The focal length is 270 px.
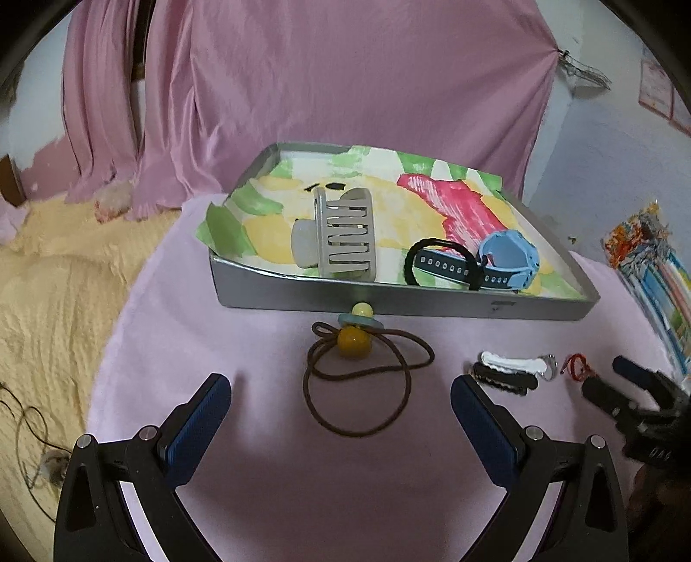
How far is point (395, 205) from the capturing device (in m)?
0.27

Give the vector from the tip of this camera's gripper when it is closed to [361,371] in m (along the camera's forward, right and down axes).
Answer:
(0.006, 0.011, 0.002)

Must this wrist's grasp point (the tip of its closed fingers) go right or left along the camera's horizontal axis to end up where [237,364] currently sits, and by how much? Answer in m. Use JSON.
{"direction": "left", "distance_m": 0.054}

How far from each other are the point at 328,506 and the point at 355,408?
0.05 meters

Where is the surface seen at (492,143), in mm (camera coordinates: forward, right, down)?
(793, 603, -629)

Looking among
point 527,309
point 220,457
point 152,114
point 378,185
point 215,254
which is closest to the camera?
point 220,457

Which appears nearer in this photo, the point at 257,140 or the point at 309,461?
the point at 309,461

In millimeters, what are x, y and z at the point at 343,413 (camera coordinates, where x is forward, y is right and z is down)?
(120, 1, 54)

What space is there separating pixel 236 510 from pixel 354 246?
142mm

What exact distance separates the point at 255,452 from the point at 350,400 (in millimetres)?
53

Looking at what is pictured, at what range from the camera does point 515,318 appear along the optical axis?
7.10 inches

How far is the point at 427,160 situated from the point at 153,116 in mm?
923

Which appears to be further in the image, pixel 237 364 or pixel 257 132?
pixel 257 132

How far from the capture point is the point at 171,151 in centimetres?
59.8

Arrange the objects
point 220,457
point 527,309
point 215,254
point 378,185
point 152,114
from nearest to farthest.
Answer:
point 220,457 < point 215,254 < point 527,309 < point 378,185 < point 152,114

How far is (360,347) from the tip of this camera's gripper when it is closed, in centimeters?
1.6

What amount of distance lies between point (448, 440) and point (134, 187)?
44.61 inches

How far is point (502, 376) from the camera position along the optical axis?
0.441ft

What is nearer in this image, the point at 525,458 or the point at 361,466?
the point at 525,458

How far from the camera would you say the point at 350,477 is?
0.10 metres

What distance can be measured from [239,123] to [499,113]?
961 mm

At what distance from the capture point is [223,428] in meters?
0.10

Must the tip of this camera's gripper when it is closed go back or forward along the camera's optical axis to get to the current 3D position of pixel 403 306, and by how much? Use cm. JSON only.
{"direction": "forward", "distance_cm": 2.3}

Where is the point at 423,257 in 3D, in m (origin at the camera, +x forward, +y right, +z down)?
(0.189, 0.060, -0.033)

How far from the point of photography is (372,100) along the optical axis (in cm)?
70.6

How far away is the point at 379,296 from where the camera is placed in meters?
0.14

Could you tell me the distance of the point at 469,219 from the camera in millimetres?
285
